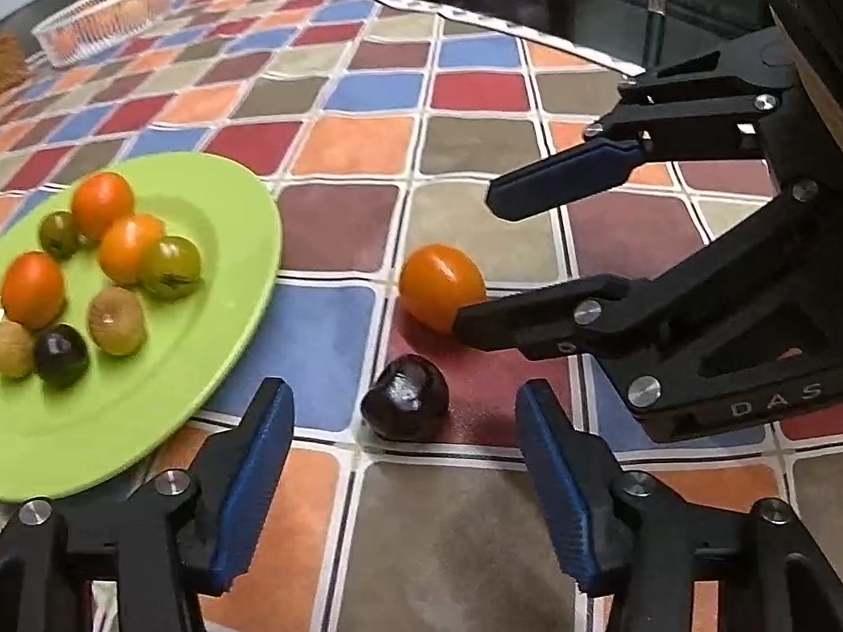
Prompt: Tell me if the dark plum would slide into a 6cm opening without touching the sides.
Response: Yes

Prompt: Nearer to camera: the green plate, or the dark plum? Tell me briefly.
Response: The dark plum is in front.

